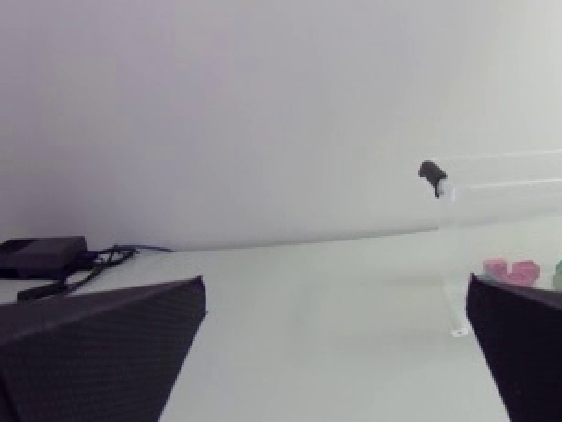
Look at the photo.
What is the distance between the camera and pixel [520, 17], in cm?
66.6 centimeters
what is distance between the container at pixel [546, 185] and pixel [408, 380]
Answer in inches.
9.3 inches
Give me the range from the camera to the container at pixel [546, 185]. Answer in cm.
34.5 centimeters
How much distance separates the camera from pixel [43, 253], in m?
0.740 meters
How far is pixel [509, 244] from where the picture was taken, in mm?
384 millimeters
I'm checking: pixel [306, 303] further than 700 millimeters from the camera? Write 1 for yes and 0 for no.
0
